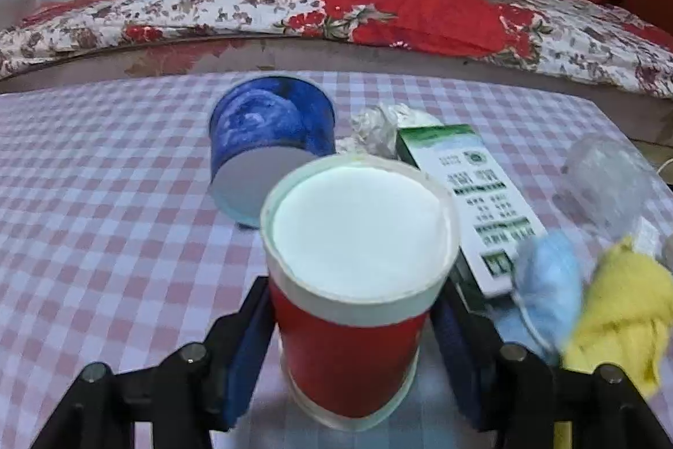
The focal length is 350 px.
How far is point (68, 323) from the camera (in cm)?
14.2
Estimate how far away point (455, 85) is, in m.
0.37
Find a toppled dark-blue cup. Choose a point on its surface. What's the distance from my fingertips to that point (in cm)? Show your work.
Where the fingertips would meet: at (350, 286), depth ≈ 13.1 cm
Toppled dark-blue cup: at (269, 142), depth ≈ 16.1 cm
Forward = object depth - fingertip depth = 16.1 - 13.1 = 3.0 cm
Right of the fingertips ≈ -3.8 cm
Down from the fingertips ≈ -5.9 cm
Total distance = sqrt(forward^2 + right^2 + down^2) = sqrt(3.0^2 + (-3.8)^2 + (-5.9)^2) = 7.6 cm
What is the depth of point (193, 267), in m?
0.18
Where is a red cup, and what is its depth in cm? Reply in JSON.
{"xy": [353, 321], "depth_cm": 7.8}
